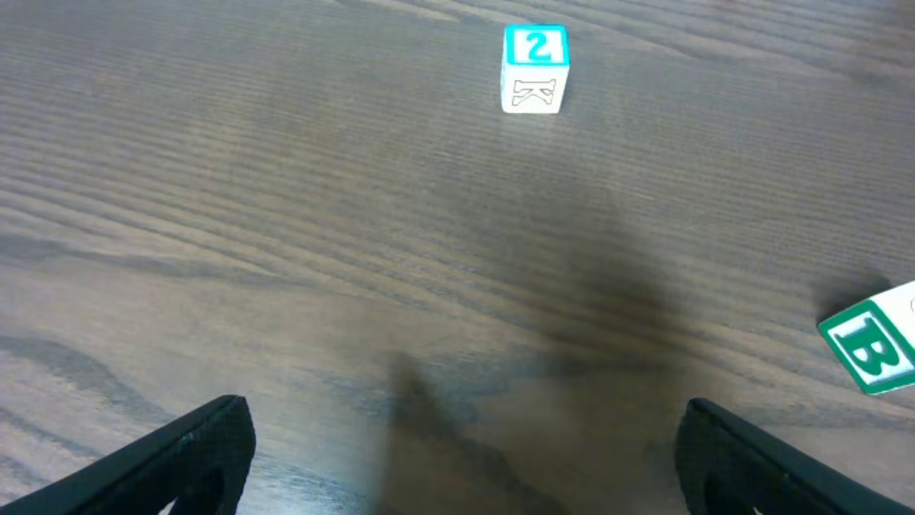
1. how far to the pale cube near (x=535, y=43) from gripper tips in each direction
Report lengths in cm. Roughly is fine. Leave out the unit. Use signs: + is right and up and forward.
4, 7, 17
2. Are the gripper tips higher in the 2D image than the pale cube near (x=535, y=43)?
no
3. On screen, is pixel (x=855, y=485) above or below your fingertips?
below
